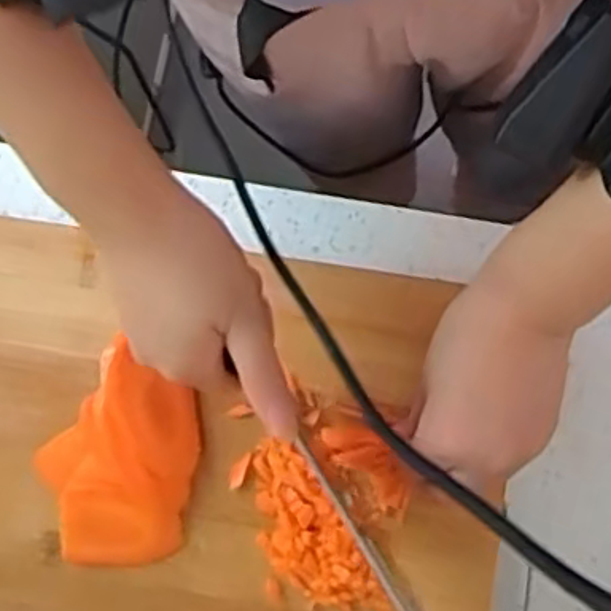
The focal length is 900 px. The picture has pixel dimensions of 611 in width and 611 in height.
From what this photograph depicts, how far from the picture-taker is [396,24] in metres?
0.406

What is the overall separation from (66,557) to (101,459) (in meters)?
0.059

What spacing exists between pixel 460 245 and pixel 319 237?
87 millimetres

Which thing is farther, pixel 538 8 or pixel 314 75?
pixel 314 75

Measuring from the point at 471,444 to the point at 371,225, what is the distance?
0.610 ft

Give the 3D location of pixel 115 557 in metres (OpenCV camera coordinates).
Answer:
(-0.102, 0.136, 0.505)

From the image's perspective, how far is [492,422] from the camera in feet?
1.320

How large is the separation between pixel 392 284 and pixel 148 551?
0.197 meters

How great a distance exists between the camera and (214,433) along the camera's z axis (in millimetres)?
515

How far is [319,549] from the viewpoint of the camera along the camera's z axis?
19.29 inches

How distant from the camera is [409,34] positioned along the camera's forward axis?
41.3 cm

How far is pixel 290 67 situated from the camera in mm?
488

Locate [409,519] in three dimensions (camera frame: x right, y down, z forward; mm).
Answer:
(58, 117, 494)

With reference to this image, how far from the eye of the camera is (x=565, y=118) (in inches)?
13.67

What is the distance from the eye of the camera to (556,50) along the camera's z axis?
341 mm

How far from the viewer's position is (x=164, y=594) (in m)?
0.508

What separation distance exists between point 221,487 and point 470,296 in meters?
0.185

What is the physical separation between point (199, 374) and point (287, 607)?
0.533ft

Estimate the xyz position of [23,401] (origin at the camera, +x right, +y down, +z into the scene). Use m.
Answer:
(-0.161, 0.054, 0.535)
